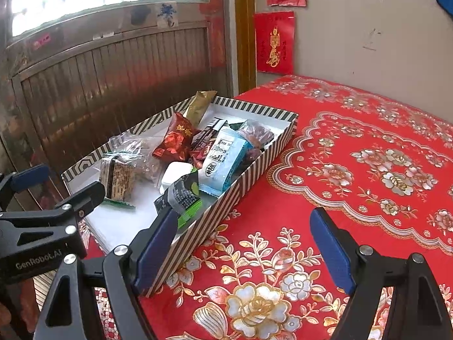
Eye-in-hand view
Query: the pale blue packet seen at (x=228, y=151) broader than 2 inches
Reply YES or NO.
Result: NO
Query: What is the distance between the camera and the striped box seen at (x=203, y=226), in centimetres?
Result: It's roughly 16.9 centimetres from the lens.
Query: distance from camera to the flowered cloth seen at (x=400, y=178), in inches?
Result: About 9.3 inches.
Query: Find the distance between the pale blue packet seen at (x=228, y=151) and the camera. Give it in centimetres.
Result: It's 22.4 centimetres away.
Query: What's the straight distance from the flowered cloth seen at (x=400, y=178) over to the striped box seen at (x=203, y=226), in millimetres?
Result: That's roughly 286 millimetres.
